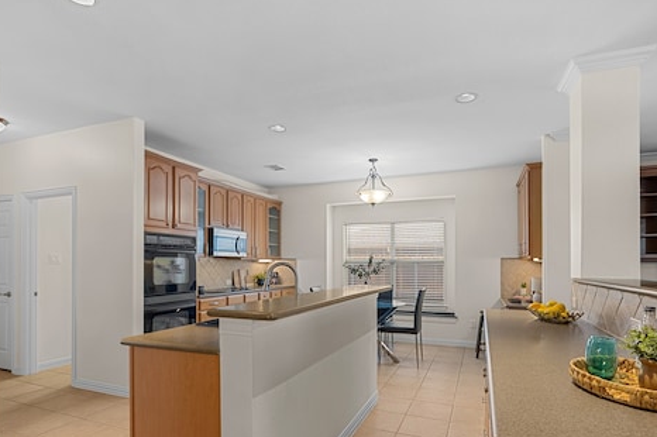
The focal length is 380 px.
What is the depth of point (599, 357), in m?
1.174
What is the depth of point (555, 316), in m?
2.340
